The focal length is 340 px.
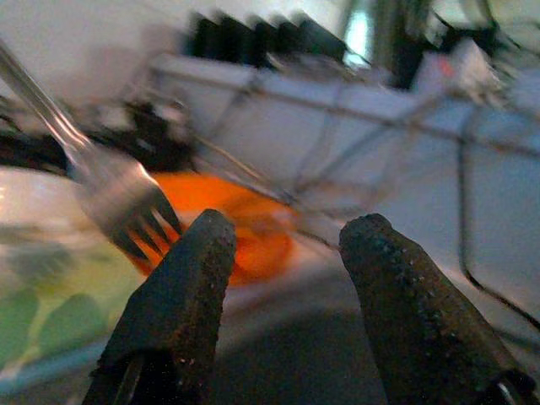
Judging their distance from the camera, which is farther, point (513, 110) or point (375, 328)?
point (513, 110)

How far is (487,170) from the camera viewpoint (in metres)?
0.348

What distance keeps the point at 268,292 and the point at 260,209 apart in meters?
0.115

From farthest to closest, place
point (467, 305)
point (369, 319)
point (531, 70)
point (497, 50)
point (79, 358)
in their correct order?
point (497, 50)
point (531, 70)
point (79, 358)
point (369, 319)
point (467, 305)

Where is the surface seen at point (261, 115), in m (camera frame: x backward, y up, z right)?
(-0.559, 0.135, -0.014)

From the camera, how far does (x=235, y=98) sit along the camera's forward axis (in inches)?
23.78

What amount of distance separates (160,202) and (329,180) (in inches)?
12.11

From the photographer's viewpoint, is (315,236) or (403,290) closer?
(403,290)

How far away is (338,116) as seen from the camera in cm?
46.0

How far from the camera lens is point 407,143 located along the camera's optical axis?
1.303 ft

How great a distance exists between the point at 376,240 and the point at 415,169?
0.341 metres

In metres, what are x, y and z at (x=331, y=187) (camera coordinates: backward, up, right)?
(-0.468, 0.013, 0.084)

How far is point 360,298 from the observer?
0.303 ft

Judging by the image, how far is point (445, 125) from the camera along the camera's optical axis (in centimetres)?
36.8

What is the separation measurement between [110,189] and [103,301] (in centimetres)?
9.5

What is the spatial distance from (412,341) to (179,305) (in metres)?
0.046

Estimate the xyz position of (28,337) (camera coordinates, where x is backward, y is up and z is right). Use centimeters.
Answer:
(-19.9, -8.4, -14.3)

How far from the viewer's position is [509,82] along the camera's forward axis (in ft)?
1.090

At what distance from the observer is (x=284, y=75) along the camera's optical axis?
52.3cm

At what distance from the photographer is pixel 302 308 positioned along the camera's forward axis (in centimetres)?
32.8

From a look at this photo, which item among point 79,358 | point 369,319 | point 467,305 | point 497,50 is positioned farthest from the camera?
point 497,50

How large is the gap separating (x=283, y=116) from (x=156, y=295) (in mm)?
486
